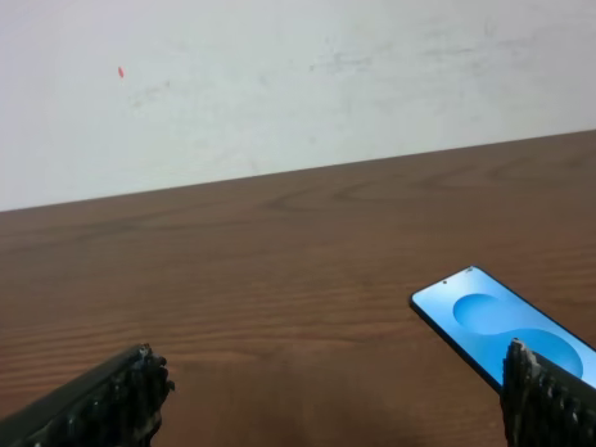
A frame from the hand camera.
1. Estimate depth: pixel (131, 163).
About 0.612 meters from the camera.
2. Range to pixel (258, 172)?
It's 0.623 meters away.
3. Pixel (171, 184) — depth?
0.629 meters or so.
